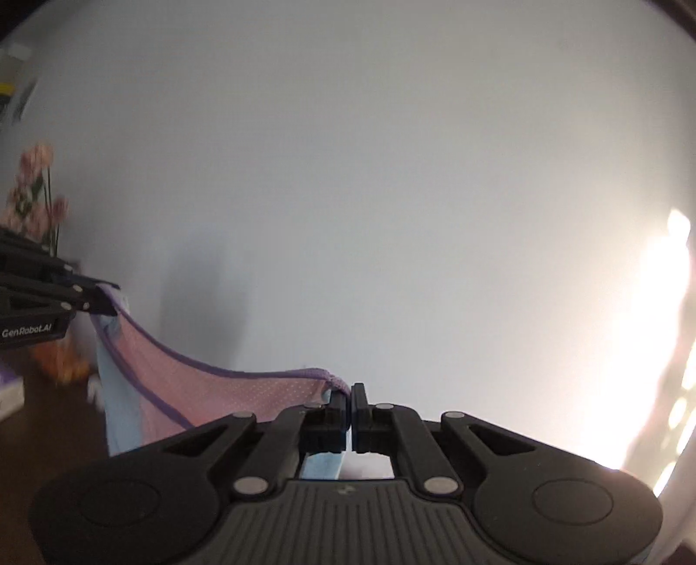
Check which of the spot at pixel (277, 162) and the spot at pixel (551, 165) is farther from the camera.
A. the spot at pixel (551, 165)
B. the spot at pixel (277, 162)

B.

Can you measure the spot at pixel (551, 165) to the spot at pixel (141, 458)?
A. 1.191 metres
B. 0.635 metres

B.

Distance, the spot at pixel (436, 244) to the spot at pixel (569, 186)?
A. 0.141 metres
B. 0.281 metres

B.

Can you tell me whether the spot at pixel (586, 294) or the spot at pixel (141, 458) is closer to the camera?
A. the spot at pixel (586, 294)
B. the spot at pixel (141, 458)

B.

